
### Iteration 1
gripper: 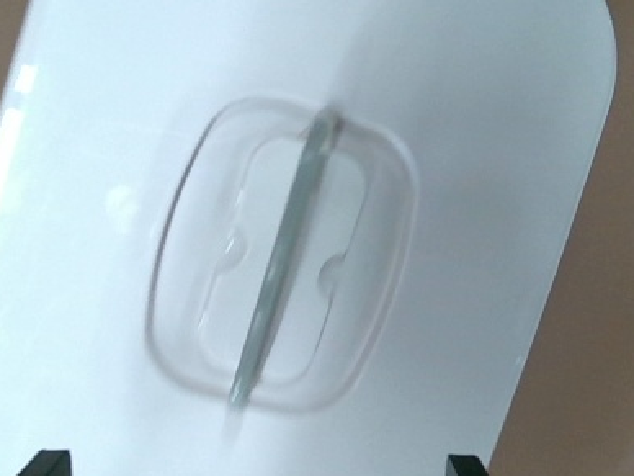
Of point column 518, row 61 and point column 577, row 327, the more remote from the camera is point column 577, row 327.
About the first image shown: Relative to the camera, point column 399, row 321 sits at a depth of 27.6 cm.

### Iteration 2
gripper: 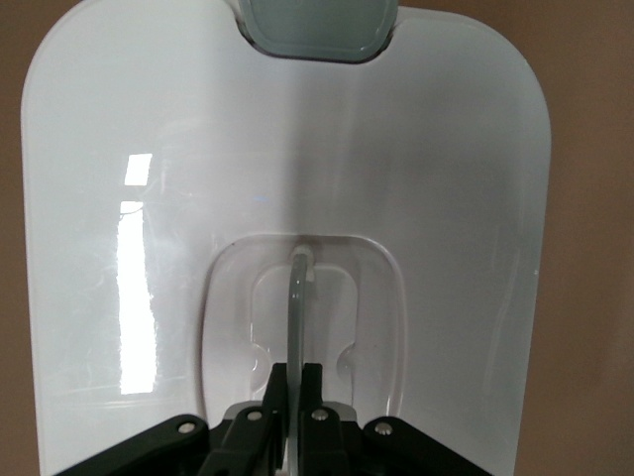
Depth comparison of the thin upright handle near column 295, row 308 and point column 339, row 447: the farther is the thin upright handle near column 295, row 308.
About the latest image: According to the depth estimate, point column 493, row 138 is 21.1 cm from the camera.
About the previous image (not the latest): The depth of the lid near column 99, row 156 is 24.3 cm.
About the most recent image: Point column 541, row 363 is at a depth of 33.0 cm.
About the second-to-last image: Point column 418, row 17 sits 25.7 cm from the camera.
